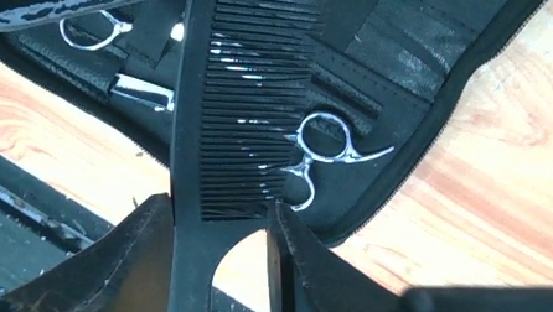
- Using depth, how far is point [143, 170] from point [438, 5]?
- 6.7 inches
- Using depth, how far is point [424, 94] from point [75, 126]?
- 7.3 inches
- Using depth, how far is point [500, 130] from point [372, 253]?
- 3.5 inches
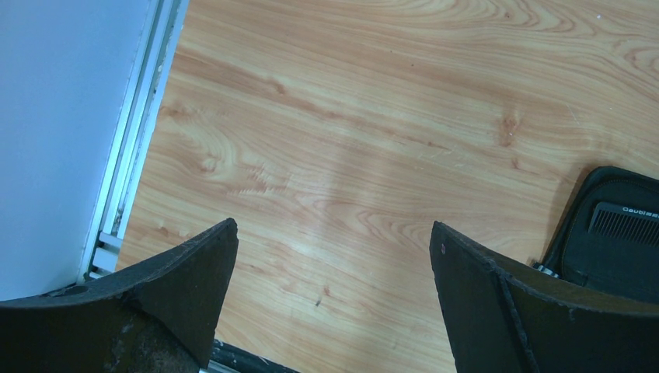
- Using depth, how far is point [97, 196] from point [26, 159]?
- 3.4 inches
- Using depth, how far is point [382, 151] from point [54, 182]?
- 12.9 inches
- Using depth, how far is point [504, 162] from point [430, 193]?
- 2.8 inches
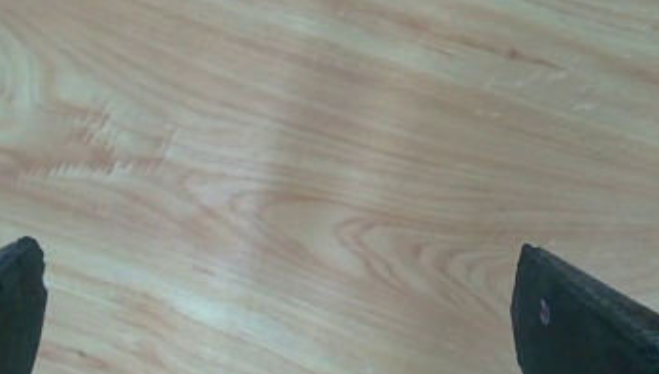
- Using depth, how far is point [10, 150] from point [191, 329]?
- 4.0 inches
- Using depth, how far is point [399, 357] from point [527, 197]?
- 3.1 inches
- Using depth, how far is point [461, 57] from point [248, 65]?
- 3.2 inches
